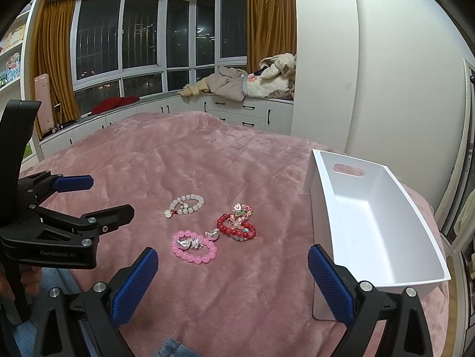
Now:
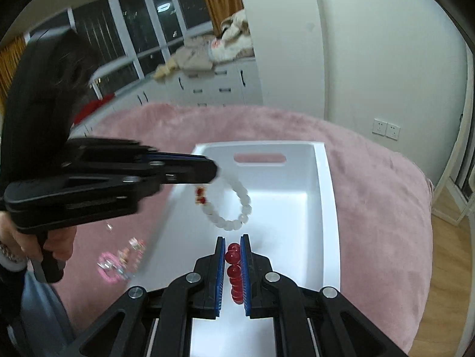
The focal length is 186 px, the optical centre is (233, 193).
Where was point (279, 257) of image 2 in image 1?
[366, 237]
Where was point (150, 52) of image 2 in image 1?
[179, 70]
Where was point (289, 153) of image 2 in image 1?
[367, 169]
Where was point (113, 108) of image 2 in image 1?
[136, 111]
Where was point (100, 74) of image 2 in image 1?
[128, 74]
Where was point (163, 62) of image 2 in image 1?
[188, 83]
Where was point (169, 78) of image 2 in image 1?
[195, 99]
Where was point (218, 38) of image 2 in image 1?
[256, 74]
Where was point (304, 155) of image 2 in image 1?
[376, 173]
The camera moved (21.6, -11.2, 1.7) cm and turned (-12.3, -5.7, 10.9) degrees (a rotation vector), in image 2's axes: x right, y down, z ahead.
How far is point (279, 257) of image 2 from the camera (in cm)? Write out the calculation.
In image 1: (366, 237)
Lens distortion: too large to triangulate
Depth by eye ≈ 23.4 cm
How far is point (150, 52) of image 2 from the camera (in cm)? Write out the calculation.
In image 1: (179, 70)
Lens distortion: too large to triangulate
Depth by eye ≈ 194.4 cm
